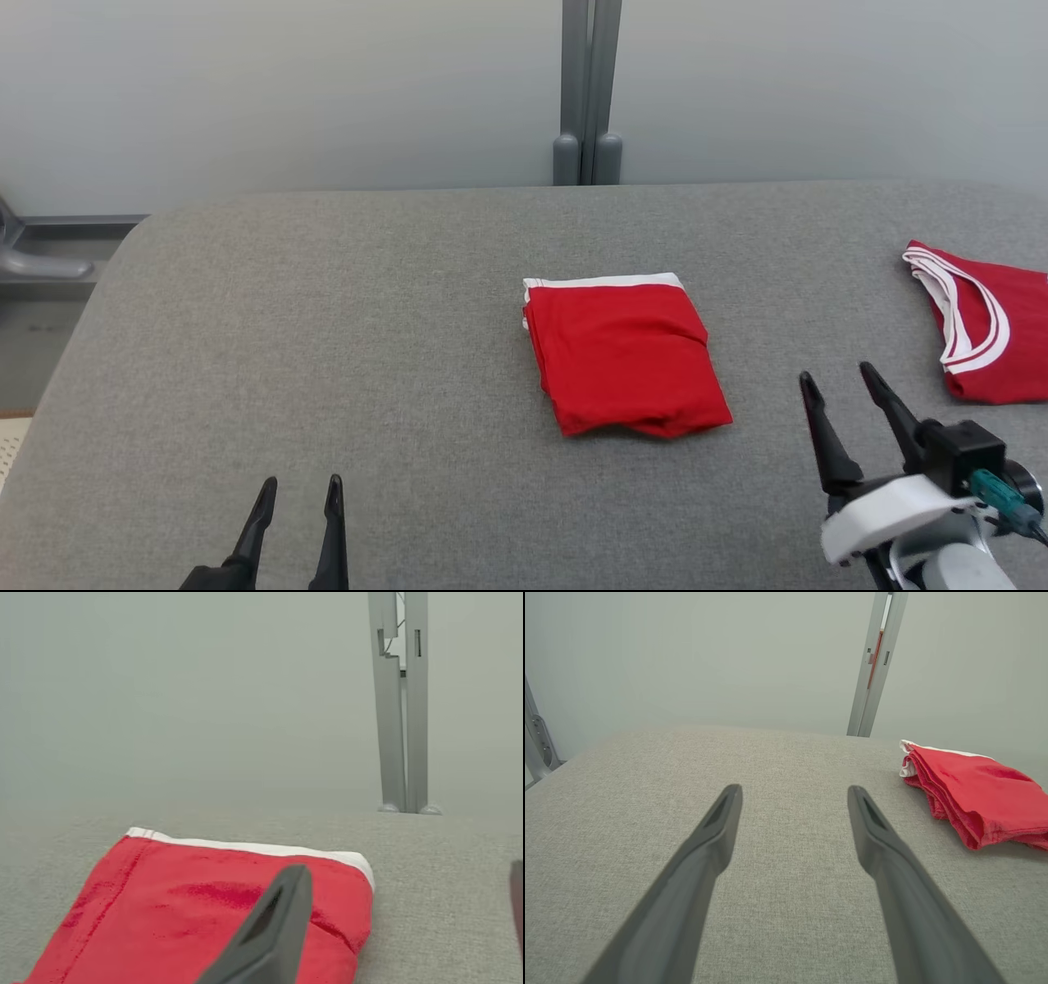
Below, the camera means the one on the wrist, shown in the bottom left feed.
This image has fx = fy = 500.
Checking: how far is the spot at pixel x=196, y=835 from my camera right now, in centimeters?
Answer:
47.1 cm
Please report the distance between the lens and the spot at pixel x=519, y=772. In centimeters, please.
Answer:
66.5 cm
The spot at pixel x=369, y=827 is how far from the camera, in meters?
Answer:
0.440 m
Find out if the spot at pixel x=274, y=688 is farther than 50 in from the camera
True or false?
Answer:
False
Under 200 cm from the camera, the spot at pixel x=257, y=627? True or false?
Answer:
True
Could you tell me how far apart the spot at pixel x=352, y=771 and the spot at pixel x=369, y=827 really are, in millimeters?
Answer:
357 mm
